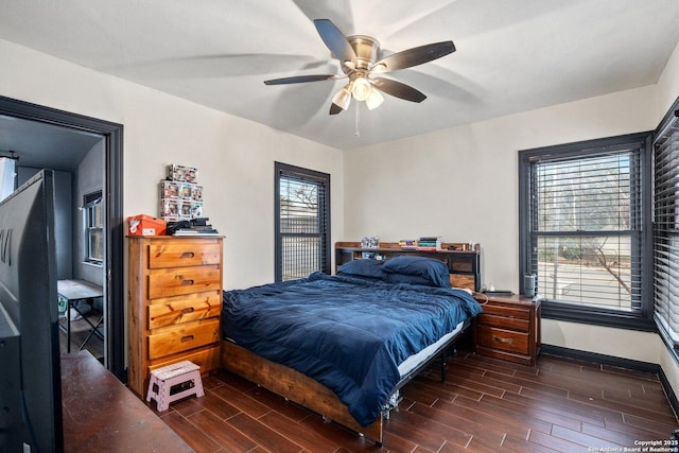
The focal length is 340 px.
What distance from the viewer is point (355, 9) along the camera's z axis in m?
2.04

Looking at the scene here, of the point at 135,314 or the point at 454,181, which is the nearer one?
the point at 135,314

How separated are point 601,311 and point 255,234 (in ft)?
12.1

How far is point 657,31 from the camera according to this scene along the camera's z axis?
224 centimetres

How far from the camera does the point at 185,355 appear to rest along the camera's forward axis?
111 inches

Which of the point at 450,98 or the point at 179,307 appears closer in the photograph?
the point at 179,307

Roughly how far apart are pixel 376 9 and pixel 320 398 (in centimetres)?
247

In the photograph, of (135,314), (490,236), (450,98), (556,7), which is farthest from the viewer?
(490,236)

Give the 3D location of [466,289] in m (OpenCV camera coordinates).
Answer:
(1.45, 0.71, 3.87)

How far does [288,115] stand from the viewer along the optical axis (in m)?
3.78

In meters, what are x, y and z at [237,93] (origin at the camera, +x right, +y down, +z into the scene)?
(-0.98, -1.27, 3.24)

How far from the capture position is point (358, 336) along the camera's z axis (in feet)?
6.92

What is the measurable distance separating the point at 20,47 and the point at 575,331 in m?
5.29

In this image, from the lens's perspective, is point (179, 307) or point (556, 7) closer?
point (556, 7)

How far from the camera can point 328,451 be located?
1.98 m

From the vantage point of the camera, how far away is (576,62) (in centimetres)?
264

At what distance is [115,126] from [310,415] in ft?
9.16

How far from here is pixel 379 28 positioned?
2.22m

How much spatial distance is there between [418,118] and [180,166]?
2.59 m

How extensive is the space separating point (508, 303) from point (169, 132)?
371 centimetres

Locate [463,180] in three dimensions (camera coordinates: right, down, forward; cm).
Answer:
(151, -56, 414)

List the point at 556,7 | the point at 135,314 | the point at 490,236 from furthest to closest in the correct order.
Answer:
the point at 490,236
the point at 135,314
the point at 556,7

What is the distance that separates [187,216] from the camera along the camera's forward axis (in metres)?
3.30
